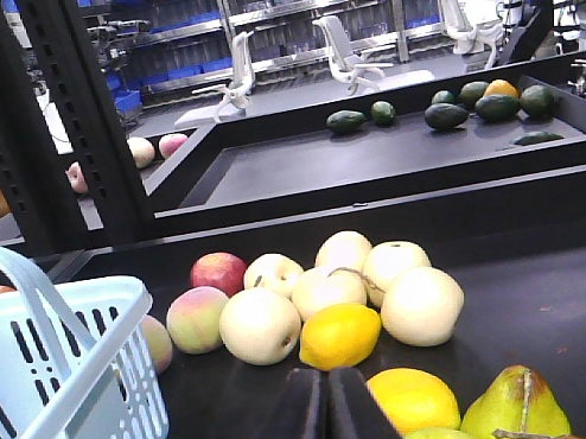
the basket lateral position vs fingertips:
Left 16 cm
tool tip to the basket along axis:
20 cm
